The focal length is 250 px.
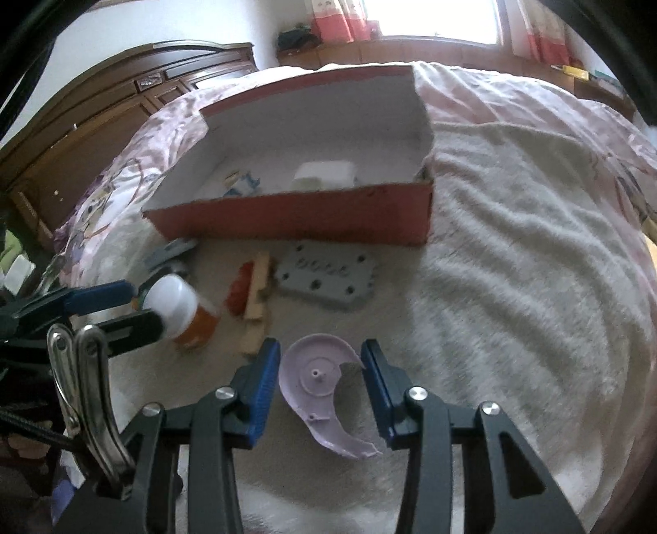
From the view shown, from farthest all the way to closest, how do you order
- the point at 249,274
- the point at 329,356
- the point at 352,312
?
the point at 249,274 > the point at 352,312 > the point at 329,356

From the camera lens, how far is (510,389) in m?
0.096

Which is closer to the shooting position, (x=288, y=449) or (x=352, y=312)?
(x=288, y=449)

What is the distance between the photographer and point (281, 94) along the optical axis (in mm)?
227

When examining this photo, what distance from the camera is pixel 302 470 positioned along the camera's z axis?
10.5 centimetres

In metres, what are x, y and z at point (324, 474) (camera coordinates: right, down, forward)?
(0.004, 0.099, 0.102)

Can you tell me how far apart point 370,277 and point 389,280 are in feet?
0.041

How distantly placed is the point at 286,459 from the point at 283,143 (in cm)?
32.9

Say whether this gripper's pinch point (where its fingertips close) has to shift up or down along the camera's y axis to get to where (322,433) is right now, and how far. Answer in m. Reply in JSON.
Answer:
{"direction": "down", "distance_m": 0.034}

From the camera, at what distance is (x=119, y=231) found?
0.927 feet

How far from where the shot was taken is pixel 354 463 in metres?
0.102

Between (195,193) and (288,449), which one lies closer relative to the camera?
(288,449)

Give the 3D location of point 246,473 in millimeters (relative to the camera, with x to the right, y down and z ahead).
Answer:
(-40, 109, 109)

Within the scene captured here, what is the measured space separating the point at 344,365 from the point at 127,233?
0.341 metres

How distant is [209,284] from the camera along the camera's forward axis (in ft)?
0.633

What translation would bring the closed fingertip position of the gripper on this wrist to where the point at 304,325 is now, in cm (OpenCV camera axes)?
(-0.9, -1.0, 2.3)

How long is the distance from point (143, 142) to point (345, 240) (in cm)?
67.9

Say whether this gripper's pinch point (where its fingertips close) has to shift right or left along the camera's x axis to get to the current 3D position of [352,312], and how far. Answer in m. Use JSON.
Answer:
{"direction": "right", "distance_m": 0.020}

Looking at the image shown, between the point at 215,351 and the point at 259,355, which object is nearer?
the point at 259,355

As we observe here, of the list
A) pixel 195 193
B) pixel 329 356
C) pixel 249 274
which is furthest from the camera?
pixel 195 193

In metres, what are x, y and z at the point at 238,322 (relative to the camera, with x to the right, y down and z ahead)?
(-0.054, 0.028, 0.166)

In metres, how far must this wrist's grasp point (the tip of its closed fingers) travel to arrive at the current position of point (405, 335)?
0.048

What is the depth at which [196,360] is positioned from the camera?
6.21 inches

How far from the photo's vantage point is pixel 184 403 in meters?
0.142

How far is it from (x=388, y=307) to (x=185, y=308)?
0.123 metres

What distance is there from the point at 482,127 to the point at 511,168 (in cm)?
8.9

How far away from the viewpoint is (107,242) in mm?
278
